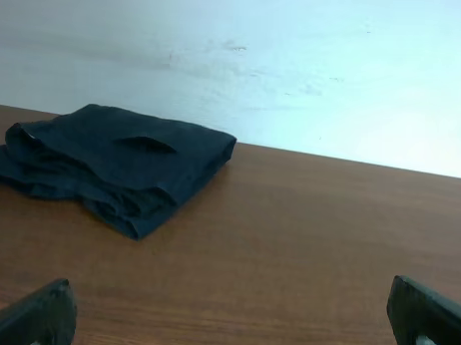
Looking at the image, how far left or right of the fingertips is the cloth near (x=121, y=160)?
Answer:
left by 15.0 centimetres
Still short of the cloth after the jaws advance 40 centimetres straight ahead? Write 1 for yes and 0 for no.
Answer:
0
